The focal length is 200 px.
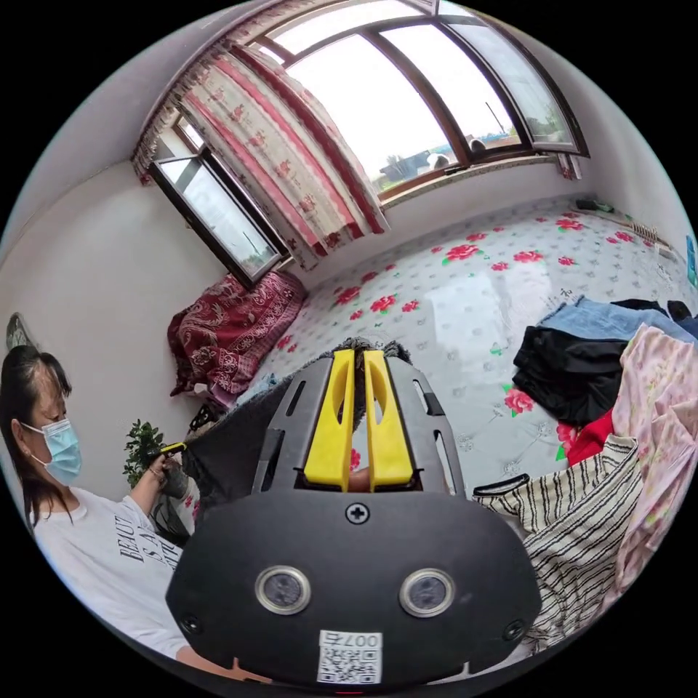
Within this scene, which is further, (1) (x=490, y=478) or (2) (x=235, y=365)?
(2) (x=235, y=365)

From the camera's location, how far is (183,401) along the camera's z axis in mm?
1339

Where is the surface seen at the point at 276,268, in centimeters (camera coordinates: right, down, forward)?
(-73.0, -86.1, 180.9)

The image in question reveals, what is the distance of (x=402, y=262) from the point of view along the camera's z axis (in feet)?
4.380

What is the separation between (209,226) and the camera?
1213mm

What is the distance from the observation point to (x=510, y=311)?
23.87 inches

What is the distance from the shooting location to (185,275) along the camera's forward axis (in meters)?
1.444

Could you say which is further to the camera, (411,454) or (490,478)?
(490,478)

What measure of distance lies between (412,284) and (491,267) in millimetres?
437

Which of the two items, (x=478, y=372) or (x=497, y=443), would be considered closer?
(x=497, y=443)

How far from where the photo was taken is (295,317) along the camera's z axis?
1734mm

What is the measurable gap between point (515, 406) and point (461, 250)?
3.367ft

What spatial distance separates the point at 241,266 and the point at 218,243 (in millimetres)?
274

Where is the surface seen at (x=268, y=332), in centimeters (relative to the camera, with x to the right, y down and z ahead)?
(-66.0, -19.5, 154.2)

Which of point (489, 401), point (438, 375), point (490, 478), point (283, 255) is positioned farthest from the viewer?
point (283, 255)

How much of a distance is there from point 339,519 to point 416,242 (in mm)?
1698

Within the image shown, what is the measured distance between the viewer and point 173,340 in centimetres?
131.6

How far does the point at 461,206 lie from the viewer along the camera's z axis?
3.680 ft

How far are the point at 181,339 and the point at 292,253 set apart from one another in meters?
1.143

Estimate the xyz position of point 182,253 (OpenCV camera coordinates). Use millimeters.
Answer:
(-1606, -986, 1396)

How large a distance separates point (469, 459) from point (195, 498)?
4.614 ft

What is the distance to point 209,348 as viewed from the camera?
124.2 cm

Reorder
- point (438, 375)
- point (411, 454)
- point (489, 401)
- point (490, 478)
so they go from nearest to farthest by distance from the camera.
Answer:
point (411, 454) < point (490, 478) < point (489, 401) < point (438, 375)
